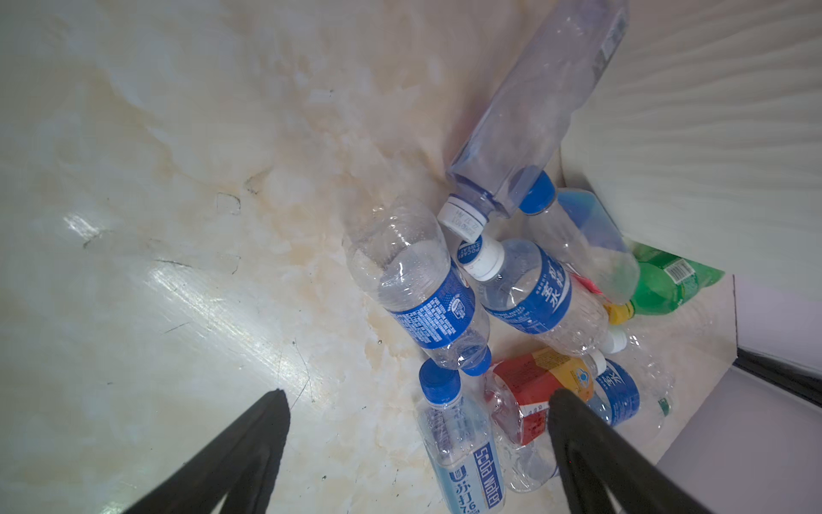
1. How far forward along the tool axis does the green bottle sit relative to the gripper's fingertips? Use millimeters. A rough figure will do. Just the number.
192
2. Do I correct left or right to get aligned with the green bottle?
right
